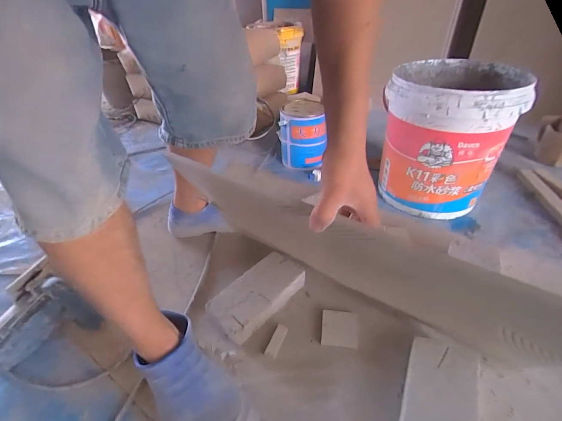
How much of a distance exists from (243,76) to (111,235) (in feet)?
1.040

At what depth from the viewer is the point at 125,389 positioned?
0.508 metres

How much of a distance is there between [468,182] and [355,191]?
0.515m

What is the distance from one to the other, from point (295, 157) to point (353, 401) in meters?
0.723

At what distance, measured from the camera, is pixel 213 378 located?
446mm

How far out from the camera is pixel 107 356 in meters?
0.552

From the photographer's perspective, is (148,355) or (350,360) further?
(350,360)

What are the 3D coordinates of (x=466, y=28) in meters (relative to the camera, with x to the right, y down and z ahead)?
(0.706, -0.694, 1.157)

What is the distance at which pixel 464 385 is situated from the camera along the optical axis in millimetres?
424

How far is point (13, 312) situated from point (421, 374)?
0.686m

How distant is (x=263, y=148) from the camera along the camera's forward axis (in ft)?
3.713

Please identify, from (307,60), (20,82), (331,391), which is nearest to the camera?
(20,82)

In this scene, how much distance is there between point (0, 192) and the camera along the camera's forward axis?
3.220 ft

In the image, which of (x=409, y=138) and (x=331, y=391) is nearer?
(x=331, y=391)

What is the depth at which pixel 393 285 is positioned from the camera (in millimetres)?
483

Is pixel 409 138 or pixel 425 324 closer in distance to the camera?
pixel 425 324

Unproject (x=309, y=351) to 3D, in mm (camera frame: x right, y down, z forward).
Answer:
(51, 254, 548)

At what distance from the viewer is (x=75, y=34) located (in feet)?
0.995

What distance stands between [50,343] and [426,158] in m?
0.885

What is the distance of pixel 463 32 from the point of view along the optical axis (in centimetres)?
116.0

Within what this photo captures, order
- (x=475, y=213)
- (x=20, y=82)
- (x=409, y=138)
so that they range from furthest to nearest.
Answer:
(x=475, y=213)
(x=409, y=138)
(x=20, y=82)

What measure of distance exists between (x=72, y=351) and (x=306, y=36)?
172.8cm

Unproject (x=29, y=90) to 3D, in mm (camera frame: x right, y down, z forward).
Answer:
(-211, -100, 254)
